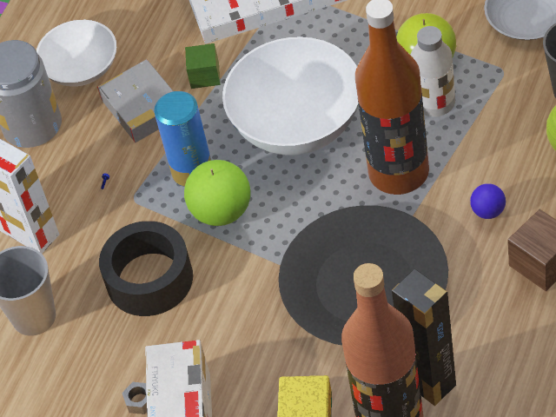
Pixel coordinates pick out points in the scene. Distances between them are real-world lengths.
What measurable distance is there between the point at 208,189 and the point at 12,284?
0.261 meters

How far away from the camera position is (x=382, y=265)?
90.44 inches

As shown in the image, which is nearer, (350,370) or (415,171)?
(350,370)

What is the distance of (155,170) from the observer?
7.972 feet

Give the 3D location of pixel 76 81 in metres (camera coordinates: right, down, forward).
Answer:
(-0.261, -0.165, 2.490)

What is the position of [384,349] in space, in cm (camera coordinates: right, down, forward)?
(11.1, 14.7, 199.3)

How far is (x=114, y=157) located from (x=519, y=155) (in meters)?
0.514

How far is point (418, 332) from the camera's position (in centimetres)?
207.0

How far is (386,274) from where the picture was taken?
2.289 meters

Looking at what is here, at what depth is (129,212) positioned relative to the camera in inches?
94.33

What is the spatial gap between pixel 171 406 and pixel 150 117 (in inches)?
18.17

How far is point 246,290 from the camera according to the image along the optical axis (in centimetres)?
230.5

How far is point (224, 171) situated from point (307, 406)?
12.96 inches

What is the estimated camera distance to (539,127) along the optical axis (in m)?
2.396

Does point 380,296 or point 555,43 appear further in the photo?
point 555,43

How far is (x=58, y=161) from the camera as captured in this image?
2459mm

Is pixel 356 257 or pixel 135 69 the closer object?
pixel 356 257
